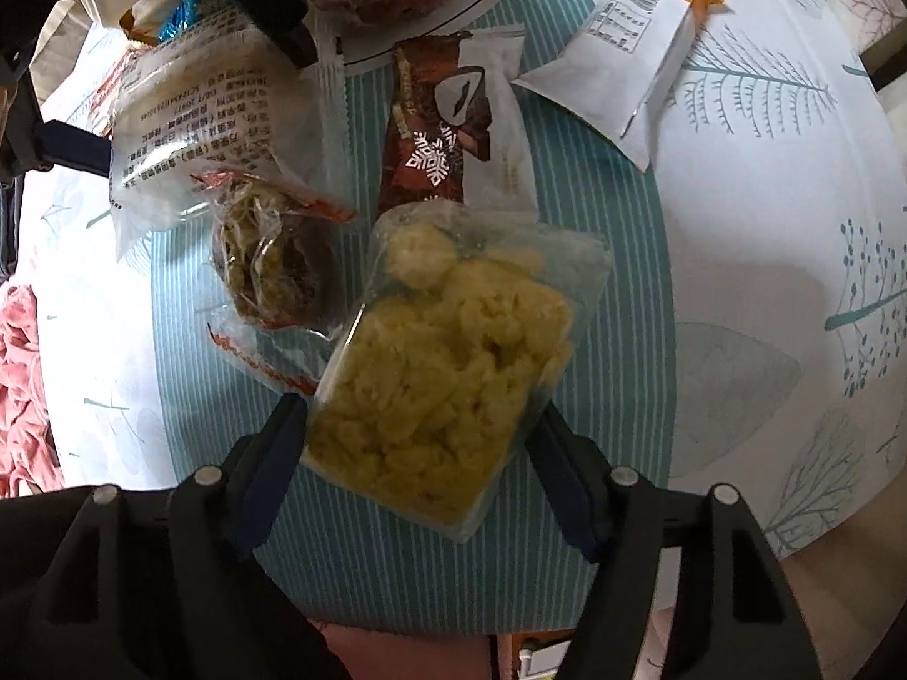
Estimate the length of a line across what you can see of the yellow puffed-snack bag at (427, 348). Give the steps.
Real size ≈ 5.5 cm
Edge pixels: (357, 319), (549, 398)
Size in the image = √((549 − 357)² + (398 − 319)²) = 208 px
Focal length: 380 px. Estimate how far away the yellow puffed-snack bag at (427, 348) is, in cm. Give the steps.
Depth = focal length × real size / size in the image = 380 × 5.5 / 208 = 10.0 cm
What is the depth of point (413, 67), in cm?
12.0
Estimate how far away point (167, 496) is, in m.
0.066
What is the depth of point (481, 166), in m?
0.116
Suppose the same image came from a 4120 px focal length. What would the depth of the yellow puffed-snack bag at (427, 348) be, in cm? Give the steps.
Depth = focal length × real size / size in the image = 4120 × 5.5 / 208 = 108.9 cm
